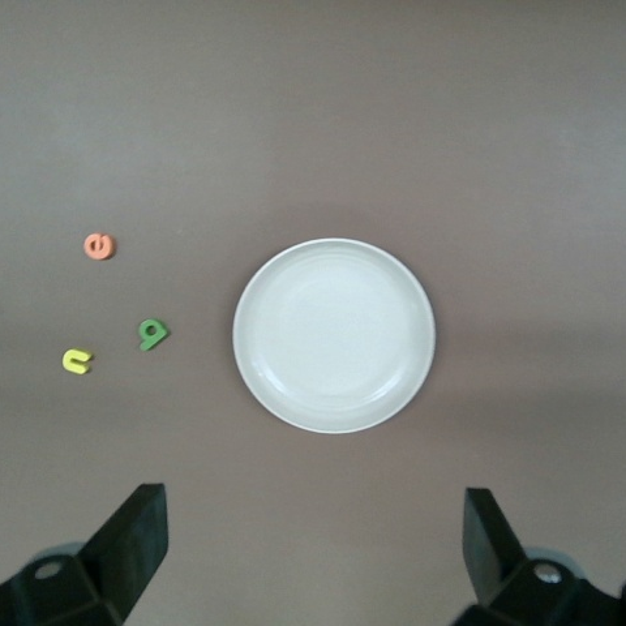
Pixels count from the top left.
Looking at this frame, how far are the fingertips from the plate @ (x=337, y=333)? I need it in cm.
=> 35.8 centimeters
